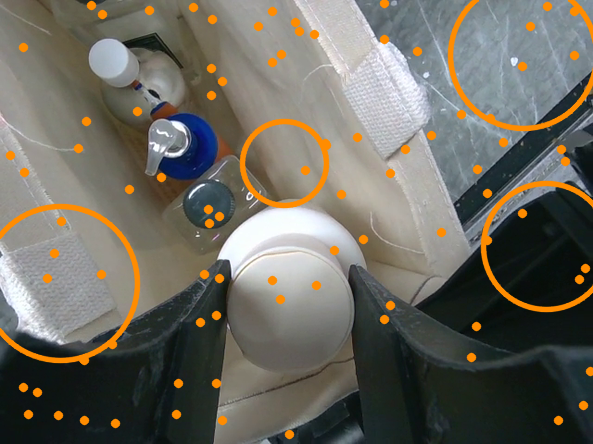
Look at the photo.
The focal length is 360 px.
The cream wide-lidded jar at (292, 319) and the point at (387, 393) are 47 millimetres apart.
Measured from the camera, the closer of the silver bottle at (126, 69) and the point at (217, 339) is the point at (217, 339).
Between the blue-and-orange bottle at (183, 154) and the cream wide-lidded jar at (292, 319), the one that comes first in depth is the cream wide-lidded jar.
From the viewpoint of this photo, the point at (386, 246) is 218 millimetres away.
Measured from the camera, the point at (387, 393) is 81 millimetres away.
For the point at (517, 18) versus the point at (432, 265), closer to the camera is the point at (432, 265).
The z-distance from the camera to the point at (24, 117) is 196 millimetres.
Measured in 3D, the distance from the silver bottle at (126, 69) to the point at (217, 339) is 241 millimetres.
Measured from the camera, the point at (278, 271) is 121 millimetres away.
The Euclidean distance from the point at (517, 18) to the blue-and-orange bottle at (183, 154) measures 428 millimetres.
